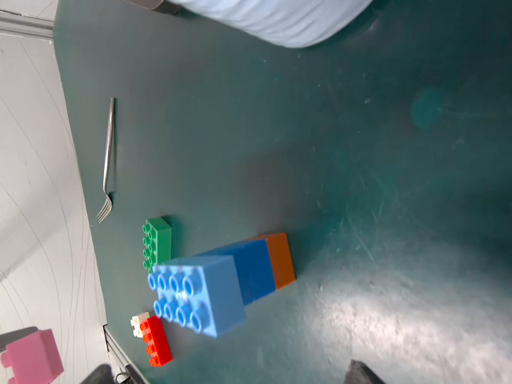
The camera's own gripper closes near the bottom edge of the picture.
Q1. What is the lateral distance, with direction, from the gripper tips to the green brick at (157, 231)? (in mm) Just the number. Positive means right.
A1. -76

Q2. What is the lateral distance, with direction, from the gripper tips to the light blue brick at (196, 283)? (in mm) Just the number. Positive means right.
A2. -13

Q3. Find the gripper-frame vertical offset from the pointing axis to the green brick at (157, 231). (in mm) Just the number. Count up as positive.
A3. -63

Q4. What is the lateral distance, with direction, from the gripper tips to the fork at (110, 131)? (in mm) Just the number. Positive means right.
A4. -181

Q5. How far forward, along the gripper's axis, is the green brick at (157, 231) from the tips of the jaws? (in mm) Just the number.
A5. 220

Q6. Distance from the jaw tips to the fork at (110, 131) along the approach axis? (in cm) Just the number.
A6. 39.3

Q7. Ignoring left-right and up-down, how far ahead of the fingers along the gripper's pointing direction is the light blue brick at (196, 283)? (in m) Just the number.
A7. 0.043

